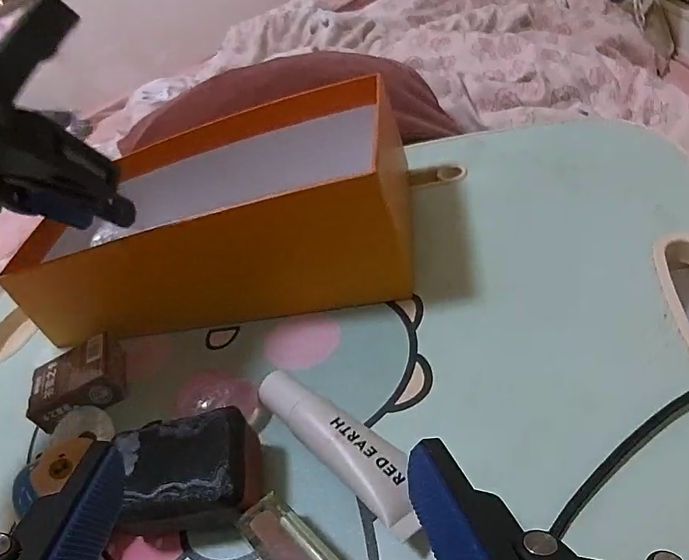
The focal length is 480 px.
camera distance: the point at (198,26) less than the point at (271,456)? Nope.
How far back from the lens is the point at (346,95)? Tell me briefly. Close to 27.9 centimetres.
Estimate the distance between the camera and the point at (448,502). Tell me briefly. It's about 8.7 centimetres away.
Under 50 centimetres from the camera, the point at (203,246)? Yep.
